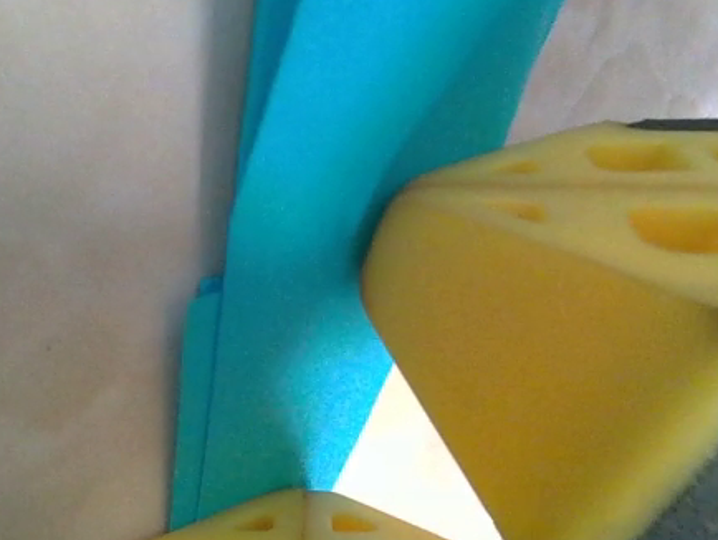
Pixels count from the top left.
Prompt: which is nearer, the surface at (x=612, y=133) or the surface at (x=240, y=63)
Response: the surface at (x=240, y=63)

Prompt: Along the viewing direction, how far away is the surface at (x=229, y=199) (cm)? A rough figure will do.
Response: around 7 centimeters

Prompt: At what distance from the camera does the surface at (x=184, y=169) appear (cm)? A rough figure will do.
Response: around 6 centimeters

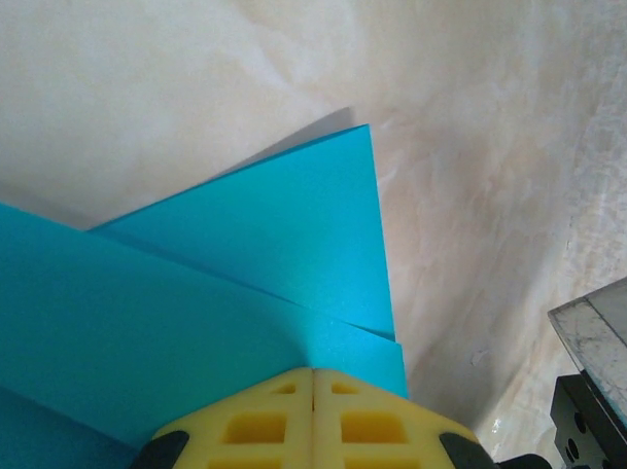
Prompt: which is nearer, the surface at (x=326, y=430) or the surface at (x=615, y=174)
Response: the surface at (x=326, y=430)

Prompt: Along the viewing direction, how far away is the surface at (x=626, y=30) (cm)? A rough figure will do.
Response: around 25 centimeters

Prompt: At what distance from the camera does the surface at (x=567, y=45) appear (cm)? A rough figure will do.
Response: around 18 centimeters

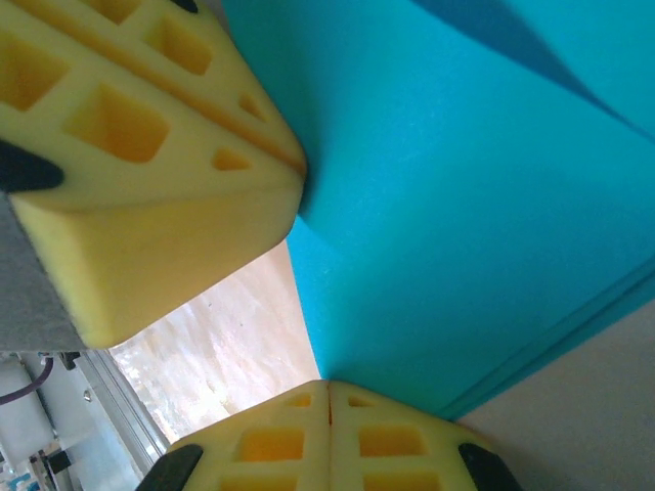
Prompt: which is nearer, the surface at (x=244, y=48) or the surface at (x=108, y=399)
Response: the surface at (x=244, y=48)

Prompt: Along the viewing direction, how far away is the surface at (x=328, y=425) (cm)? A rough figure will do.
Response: around 7 centimeters

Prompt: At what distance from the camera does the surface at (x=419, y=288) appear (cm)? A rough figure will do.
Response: around 7 centimeters

